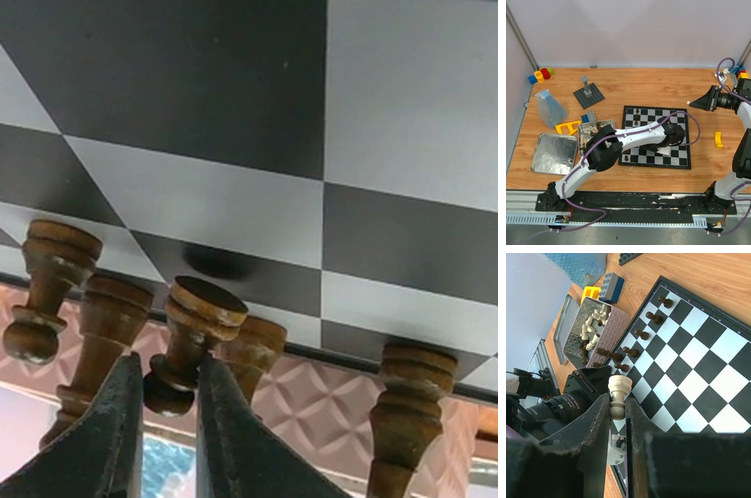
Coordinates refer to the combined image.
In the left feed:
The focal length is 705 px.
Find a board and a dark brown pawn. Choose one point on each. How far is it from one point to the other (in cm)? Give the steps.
Board: at (484, 98), depth ≈ 6.1 cm
Dark brown pawn: at (193, 334), depth ≈ 13.7 cm
Gap across the image ≈ 3.6 cm
Depth gap = 13.7 − 6.1 = 7.6 cm
Straight-line distance = √(gap across the image² + depth gap²) = √(3.6² + 7.6²) = 8.4 cm
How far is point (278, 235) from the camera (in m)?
0.110
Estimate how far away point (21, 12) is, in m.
0.069
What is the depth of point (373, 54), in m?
0.060
